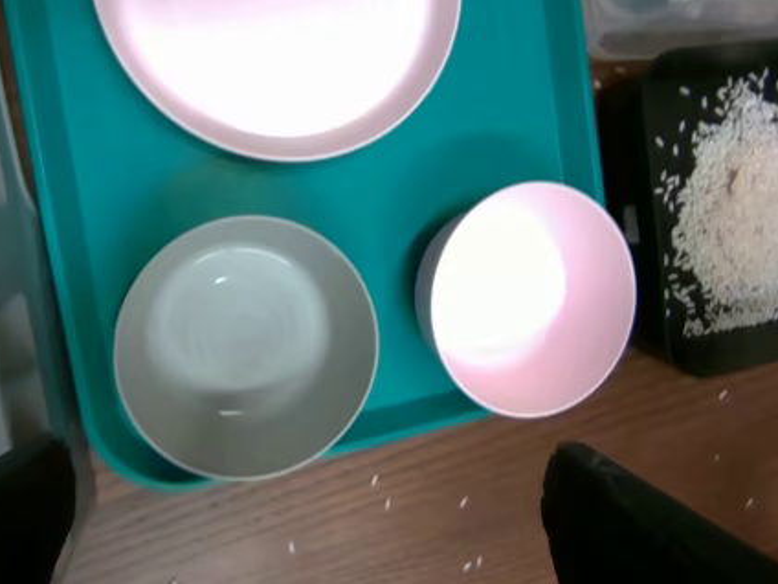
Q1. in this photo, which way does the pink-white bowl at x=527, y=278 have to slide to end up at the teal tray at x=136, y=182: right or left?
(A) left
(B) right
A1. (A)

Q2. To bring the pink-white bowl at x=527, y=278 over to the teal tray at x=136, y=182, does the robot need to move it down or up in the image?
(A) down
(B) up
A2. (B)

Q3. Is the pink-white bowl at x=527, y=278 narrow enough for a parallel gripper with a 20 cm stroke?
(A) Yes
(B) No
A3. (A)

